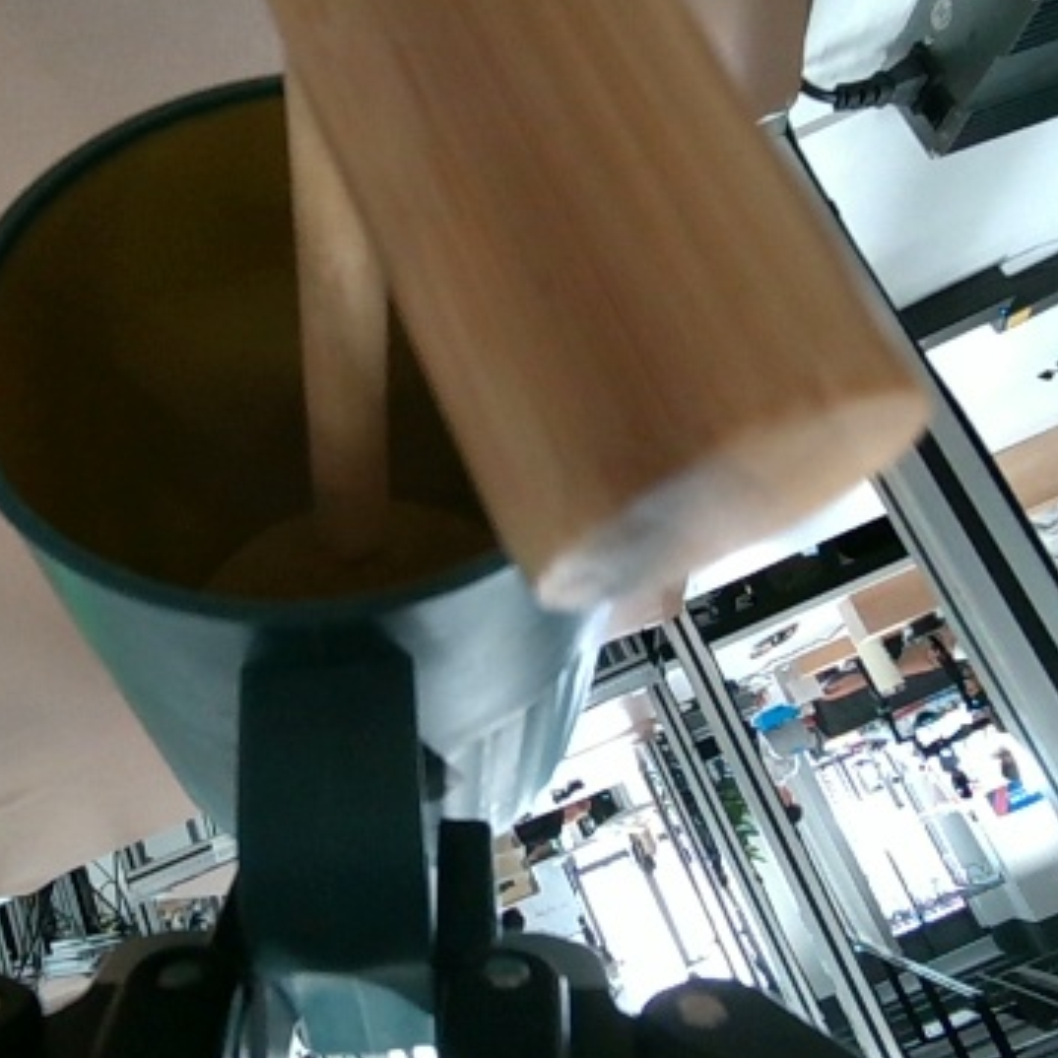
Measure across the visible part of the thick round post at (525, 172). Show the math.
Physical size ≈ 2.2 cm
Edge pixels: (382, 262), (716, 54)
Size in the image = √((716 − 382)² + (262 − 54)²) = 393 px
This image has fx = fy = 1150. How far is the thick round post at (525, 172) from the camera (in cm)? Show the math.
Depth = focal length × physical size ÷ size in the image = 1150 × 2.2 ÷ 393 = 6.4 cm
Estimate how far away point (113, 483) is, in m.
0.158
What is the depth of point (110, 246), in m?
0.142
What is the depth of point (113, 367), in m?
0.152
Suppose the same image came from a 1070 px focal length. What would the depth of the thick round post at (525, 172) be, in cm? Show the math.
Depth = focal length × physical size ÷ size in the image = 1070 × 2.2 ÷ 393 = 6.0 cm
